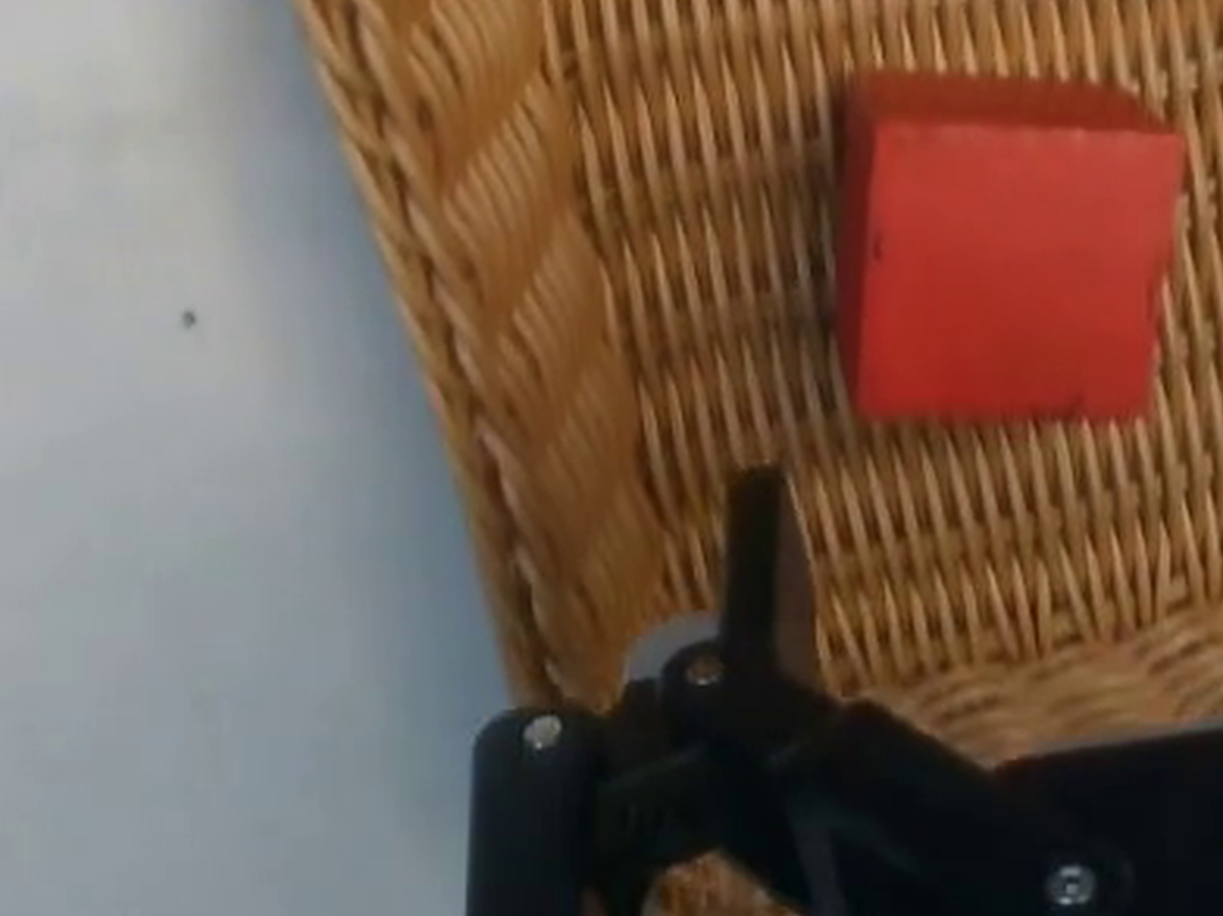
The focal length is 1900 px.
Measured side to side, is the red cube at (x=1005, y=245) larger than 8.9 cm?
no
Give me the depth of the basket at (x=589, y=120). (Unit: cm)
approximately 35.1 cm
